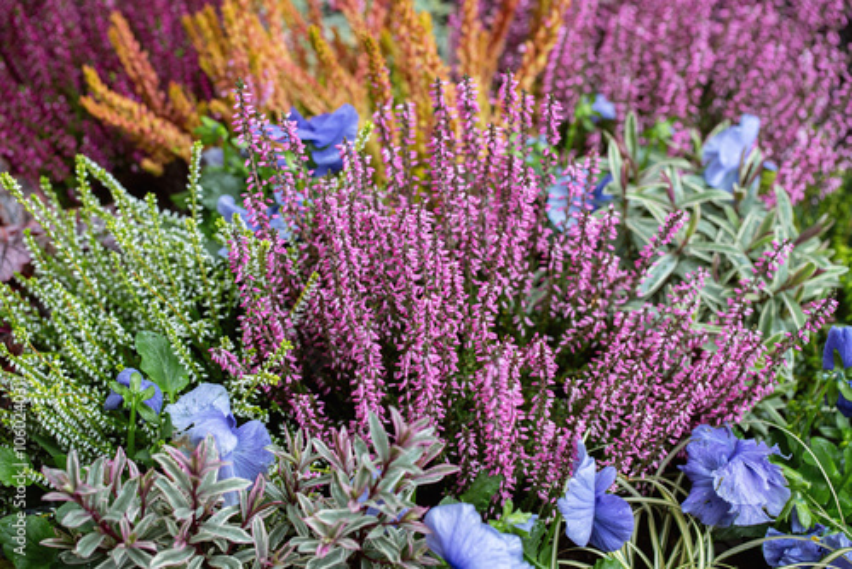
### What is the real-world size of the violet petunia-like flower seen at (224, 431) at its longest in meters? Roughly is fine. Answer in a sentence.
The estimated length of the violet petunia-like flower seen at (224, 431) is 0.05 m.

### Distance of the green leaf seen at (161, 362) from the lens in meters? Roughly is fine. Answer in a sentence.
Seen from the camera, the green leaf seen at (161, 362) lies at a depth of 0.42 m.

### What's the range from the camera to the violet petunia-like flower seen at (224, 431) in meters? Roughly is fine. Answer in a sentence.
The scene depth at the violet petunia-like flower seen at (224, 431) is 0.39 m.

